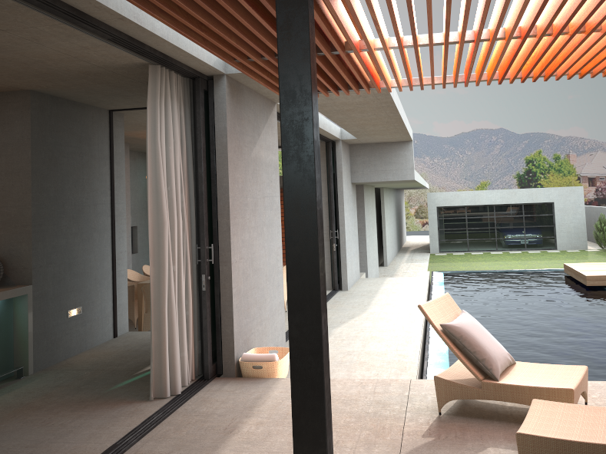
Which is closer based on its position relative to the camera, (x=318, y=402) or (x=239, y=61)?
(x=318, y=402)

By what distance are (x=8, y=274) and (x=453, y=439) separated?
190 inches

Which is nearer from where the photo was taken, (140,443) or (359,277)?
(140,443)

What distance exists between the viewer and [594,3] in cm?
400

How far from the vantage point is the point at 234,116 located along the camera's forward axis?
6926 mm

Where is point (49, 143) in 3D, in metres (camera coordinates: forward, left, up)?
(7.43, 2.80, 0.93)

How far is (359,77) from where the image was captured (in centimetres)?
610

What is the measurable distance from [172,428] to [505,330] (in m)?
6.04

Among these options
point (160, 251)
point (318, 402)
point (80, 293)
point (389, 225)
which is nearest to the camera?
point (318, 402)

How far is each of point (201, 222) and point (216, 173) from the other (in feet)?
1.70

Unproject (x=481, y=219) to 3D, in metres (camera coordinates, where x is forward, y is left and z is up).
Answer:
(31.04, -8.14, 0.35)

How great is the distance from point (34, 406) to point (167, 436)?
156 cm

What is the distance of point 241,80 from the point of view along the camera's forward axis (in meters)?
7.07

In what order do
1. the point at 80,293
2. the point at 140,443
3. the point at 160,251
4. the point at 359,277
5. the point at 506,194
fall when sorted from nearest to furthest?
the point at 140,443 < the point at 160,251 < the point at 80,293 < the point at 359,277 < the point at 506,194

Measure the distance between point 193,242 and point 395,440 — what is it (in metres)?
2.81

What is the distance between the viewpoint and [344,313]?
39.4 ft

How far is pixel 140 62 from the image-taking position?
5941 millimetres

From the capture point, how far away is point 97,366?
7397 mm

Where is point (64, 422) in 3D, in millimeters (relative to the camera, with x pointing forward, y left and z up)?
(5520, 1868, -1521)

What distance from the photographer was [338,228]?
588 inches

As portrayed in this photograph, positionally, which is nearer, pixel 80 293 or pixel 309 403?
pixel 309 403

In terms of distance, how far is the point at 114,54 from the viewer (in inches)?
220

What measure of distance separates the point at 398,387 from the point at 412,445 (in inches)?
55.1
